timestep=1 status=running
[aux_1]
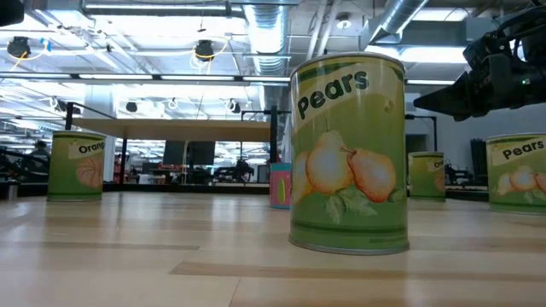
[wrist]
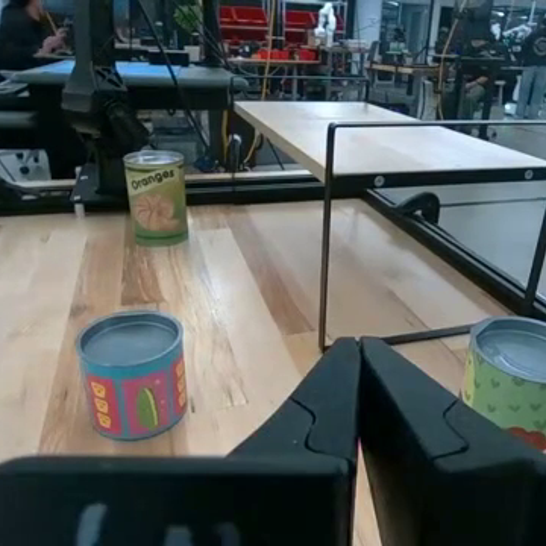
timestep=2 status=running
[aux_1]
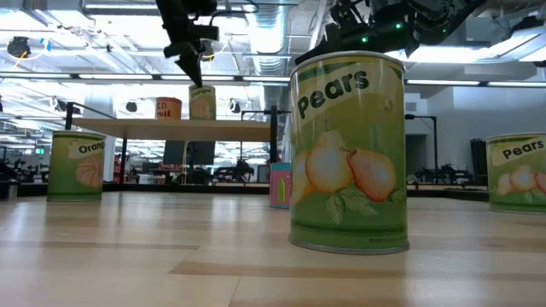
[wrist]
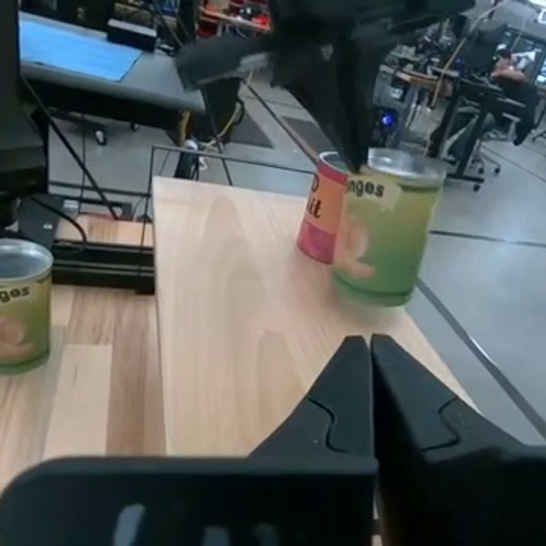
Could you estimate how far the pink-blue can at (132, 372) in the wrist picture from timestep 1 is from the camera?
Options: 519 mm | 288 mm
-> 288 mm
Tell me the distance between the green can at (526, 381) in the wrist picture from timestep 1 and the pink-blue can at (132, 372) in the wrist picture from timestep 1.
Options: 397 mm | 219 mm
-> 219 mm
